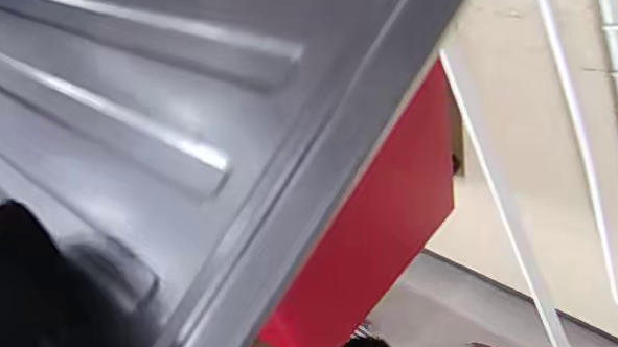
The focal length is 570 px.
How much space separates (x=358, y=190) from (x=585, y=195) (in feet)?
0.56

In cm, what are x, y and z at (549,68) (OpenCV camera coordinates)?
(13.3, -5.7, 36.1)

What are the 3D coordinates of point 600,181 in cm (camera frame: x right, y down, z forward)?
(17.7, 0.7, 39.3)

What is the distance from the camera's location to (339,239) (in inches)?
13.30

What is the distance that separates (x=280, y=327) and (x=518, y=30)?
8.71 inches

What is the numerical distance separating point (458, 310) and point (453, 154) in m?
0.17

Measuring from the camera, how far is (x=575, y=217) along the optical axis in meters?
0.43

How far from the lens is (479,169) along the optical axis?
1.504 ft

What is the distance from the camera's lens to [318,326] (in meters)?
0.36

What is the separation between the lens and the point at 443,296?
1.868ft

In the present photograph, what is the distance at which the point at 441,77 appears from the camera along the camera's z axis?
36.9cm

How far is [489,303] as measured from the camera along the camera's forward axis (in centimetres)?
55.2

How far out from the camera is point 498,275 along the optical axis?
55.2 cm

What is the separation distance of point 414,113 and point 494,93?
7.1 centimetres

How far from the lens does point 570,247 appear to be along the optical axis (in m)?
0.46

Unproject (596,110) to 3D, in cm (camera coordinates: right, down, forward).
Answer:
(15.9, -3.3, 36.3)
